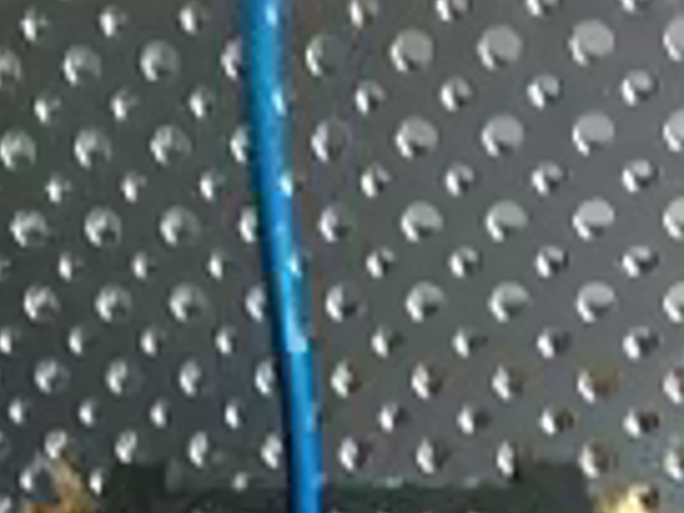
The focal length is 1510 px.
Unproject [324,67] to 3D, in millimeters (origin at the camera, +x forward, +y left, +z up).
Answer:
(352, 4, 43)

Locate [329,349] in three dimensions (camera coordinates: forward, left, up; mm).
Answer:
(371, 3, -23)

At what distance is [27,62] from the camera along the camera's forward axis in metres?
0.37

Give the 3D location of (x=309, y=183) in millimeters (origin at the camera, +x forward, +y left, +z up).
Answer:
(360, 8, 17)

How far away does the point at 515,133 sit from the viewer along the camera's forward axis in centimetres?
34.8

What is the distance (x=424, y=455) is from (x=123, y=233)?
0.09 metres

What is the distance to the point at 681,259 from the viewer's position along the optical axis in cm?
34.5

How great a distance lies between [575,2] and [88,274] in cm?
13.7

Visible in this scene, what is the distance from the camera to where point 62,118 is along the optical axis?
37.0 cm

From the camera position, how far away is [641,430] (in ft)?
1.19

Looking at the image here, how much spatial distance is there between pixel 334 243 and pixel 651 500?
9.9 cm

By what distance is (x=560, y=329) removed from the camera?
0.36 meters

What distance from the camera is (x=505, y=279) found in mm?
356

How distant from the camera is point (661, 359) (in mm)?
353

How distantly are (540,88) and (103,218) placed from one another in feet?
0.37

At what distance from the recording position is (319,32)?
13.73 inches
